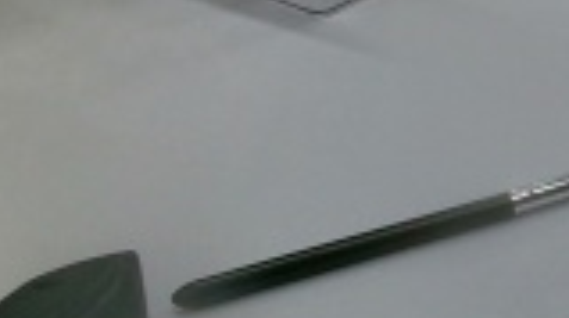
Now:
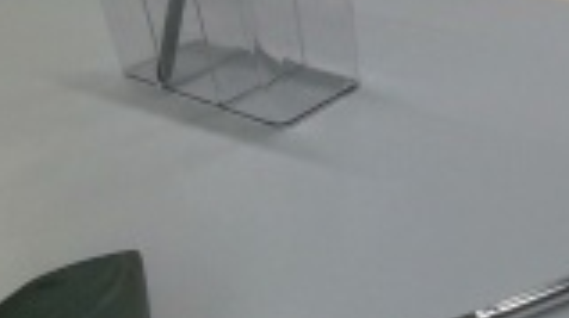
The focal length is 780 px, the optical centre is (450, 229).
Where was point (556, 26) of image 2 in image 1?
out of view
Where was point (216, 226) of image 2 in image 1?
[253, 106]
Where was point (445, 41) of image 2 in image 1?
out of view
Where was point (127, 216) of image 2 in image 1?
[166, 93]
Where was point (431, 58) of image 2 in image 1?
out of view
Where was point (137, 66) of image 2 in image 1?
out of view
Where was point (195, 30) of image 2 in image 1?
out of view
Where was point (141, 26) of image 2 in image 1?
out of view
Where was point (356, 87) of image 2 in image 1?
out of view
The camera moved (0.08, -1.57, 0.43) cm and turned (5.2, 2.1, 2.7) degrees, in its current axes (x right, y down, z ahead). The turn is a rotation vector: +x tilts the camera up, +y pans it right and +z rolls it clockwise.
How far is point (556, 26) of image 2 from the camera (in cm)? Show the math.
In image 1: out of view, so can't triangulate
Depth ≈ 44.4 cm
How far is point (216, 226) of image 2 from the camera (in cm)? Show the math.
In image 1: (253, 106)
Lens distortion: small
With the camera's turn undone = (253, 106) rotated by (-5.2, -2.1, -2.7) degrees = (220, 187)
Shift in y = 187 − 226 = -39 px
Pixels from centre = 187 − 229 = -42 px
Depth = (focal length × move down − pixels from centre × move ahead) / shift = (780 × (-1.57) − (-42) × 0.43) / (-39) = (-1224.6 − (-18.06)) / (-39) = -1206.54 / (-39) = 30.9 cm
